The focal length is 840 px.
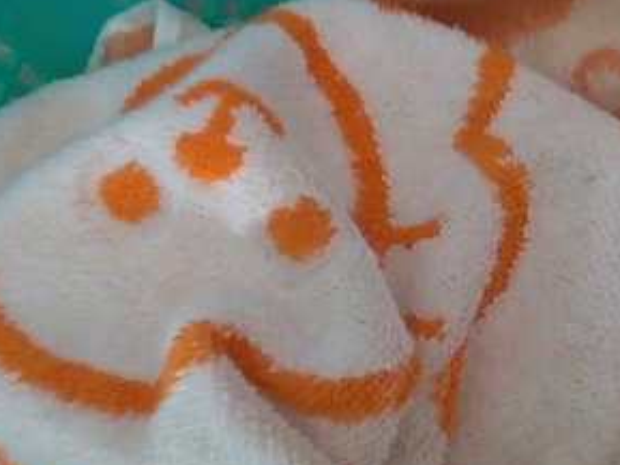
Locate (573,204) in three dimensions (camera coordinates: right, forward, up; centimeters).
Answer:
(4.9, 15.6, 0.5)

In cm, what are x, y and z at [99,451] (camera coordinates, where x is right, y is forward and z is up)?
(-3.4, 13.6, -3.6)

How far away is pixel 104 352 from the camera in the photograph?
0.461 ft

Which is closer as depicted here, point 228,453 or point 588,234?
point 228,453

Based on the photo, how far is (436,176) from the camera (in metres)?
0.159

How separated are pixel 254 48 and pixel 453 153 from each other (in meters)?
0.043

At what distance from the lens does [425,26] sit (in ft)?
0.543

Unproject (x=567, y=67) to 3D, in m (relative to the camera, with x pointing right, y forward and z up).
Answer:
(0.053, 0.174, 0.034)

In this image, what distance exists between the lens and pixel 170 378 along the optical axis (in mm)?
135

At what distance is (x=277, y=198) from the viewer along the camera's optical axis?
14.0 cm

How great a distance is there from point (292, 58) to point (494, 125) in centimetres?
4.1

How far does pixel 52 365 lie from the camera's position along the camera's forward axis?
0.457 ft

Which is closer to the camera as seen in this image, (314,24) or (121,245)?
(121,245)

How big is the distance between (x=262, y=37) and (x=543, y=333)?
78mm

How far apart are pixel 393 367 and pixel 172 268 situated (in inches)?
1.61

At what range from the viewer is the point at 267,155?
14.0 centimetres

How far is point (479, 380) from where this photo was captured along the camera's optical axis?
6.22 inches

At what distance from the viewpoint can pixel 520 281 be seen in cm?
15.9

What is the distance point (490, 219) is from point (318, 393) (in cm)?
4.8

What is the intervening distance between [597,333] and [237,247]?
0.067m
